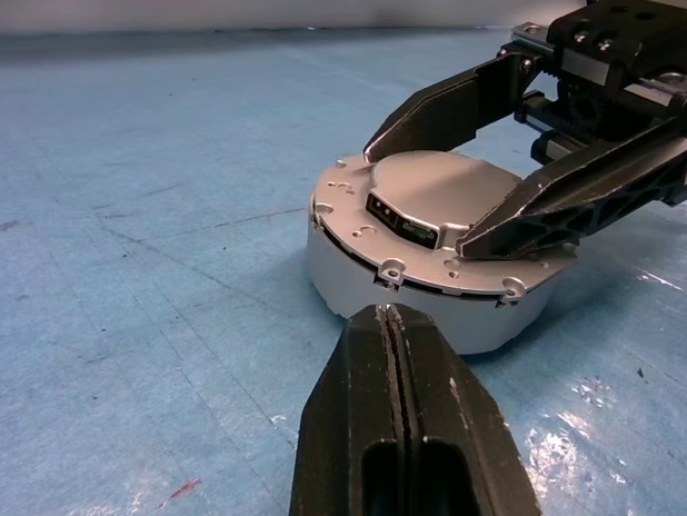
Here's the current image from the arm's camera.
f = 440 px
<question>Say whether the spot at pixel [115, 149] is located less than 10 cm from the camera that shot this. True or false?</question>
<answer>false</answer>
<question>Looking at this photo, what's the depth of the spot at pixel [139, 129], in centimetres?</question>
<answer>28.2 cm</answer>
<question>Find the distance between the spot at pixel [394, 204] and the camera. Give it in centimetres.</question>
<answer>13.8 cm</answer>
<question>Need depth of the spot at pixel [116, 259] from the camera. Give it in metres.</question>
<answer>0.176 m</answer>
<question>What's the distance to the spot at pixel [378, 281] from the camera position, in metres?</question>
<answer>0.131 m</answer>
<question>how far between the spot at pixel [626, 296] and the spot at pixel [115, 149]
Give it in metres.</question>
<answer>0.277 m</answer>
